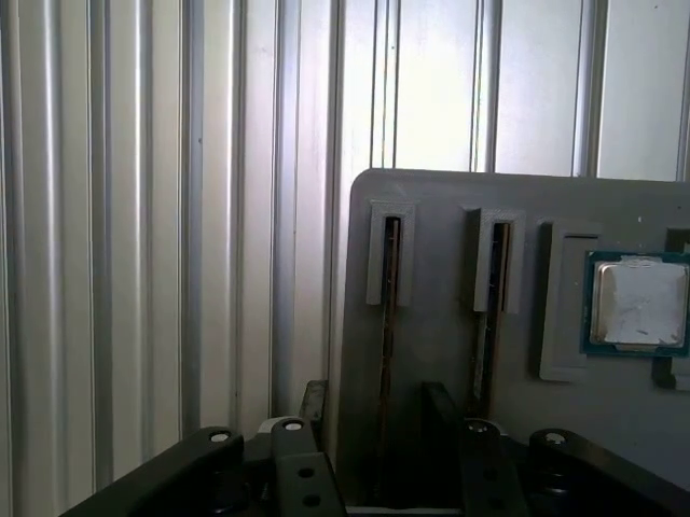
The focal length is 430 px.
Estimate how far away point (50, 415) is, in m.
0.188
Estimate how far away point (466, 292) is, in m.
0.161
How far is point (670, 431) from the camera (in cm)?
16.1
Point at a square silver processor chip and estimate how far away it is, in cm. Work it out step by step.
Pixel: (640, 291)
Opposite edges: (636, 349), (643, 256)
Size in pixels = sqrt((643 - 636)^2 + (349 - 256)^2) = 93 px
True size: about 3.3 cm
Distance = focal length * true size / size in pixels = 430 * 3.3 / 93 = 15.3 cm
